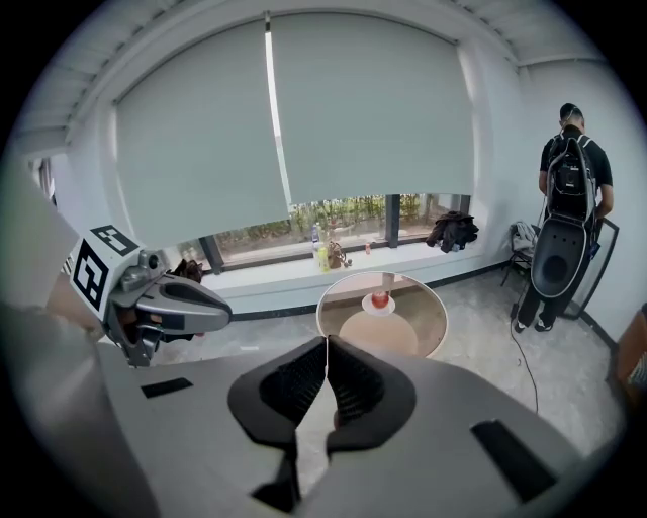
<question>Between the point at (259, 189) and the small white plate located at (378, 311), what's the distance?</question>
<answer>Roughly 114.8 cm in a straight line.</answer>
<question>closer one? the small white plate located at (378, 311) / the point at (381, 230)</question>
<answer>The small white plate located at (378, 311), I think.</answer>
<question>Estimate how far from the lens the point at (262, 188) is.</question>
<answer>I'd say 105.4 cm.</answer>
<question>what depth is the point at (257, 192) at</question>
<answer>Maybe 106.2 cm.</answer>
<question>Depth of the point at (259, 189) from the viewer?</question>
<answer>The point at (259, 189) sits about 105.4 cm away.</answer>
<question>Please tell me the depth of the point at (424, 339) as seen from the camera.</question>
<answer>59.6 cm or so.</answer>
